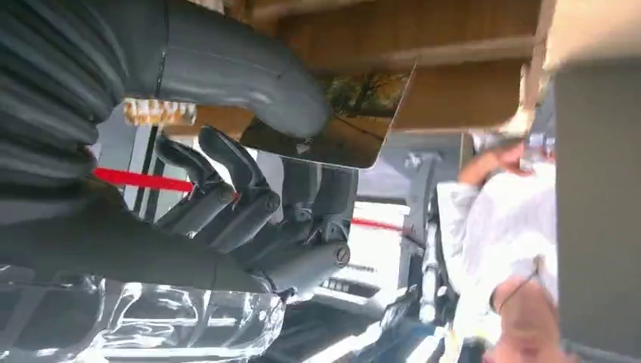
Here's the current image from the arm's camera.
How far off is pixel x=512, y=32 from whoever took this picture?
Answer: 5 in.
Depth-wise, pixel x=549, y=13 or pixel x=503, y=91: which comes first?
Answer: Pixel x=549, y=13.
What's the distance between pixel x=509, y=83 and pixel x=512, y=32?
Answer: 1 in.
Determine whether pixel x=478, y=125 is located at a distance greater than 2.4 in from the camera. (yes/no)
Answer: Yes.
